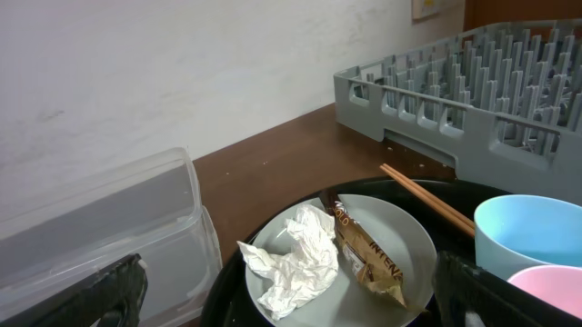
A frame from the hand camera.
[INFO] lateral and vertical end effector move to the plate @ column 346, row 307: right by 50 mm, down by 160 mm
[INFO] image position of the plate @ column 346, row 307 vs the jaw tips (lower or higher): lower
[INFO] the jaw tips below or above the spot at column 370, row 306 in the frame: above
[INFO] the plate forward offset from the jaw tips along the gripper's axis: 110 mm
